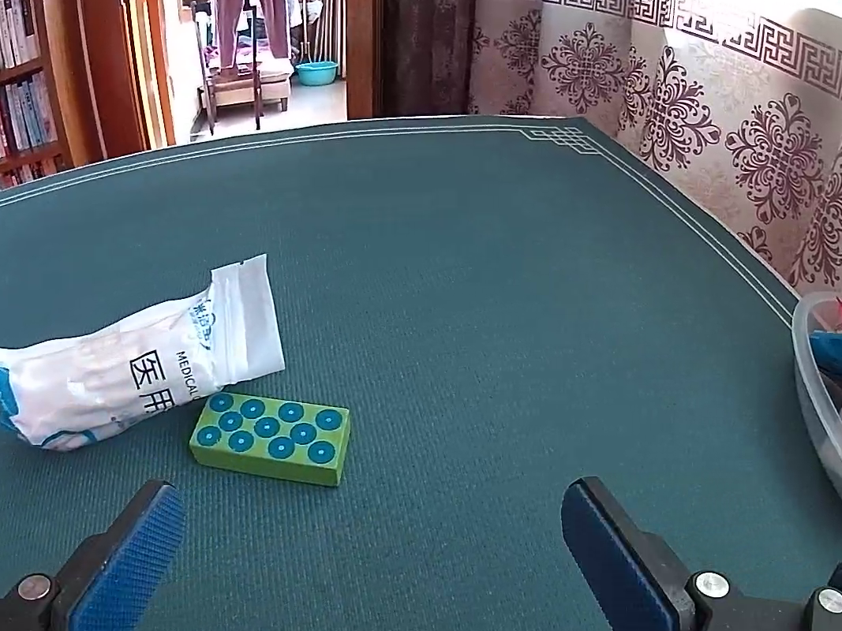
**Question:** For the green toy block at [260, 436], is its width over 60 mm? True or false?
**Answer:** False

**Question:** Need depth of the green toy block at [260, 436] from the camera. Answer in mm. Digits only.
**Answer:** 181

**Question:** Distance of the bowl at [313, 72] from the lens in mm? Digits only.
**Answer:** 3437

